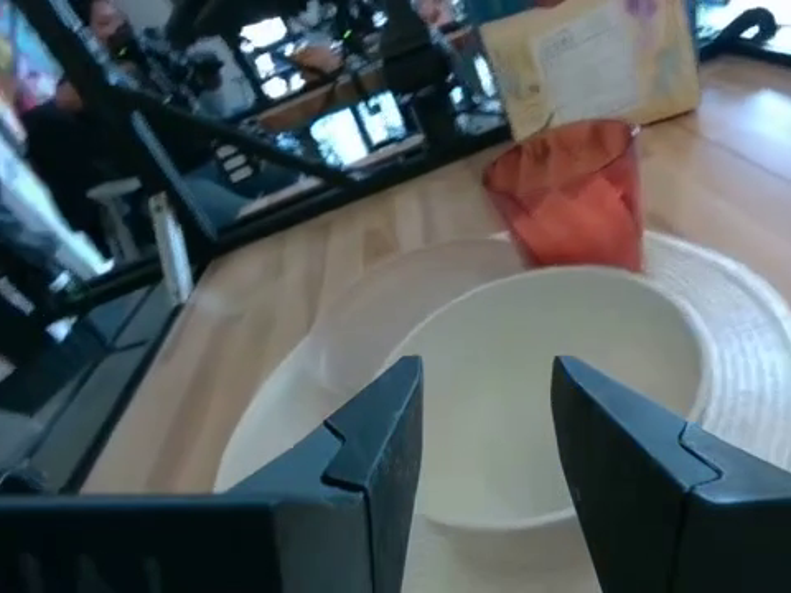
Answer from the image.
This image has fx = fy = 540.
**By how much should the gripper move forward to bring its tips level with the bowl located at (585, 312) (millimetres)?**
164

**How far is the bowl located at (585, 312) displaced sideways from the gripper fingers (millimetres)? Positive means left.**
-61

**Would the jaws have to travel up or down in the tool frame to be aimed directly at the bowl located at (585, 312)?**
down

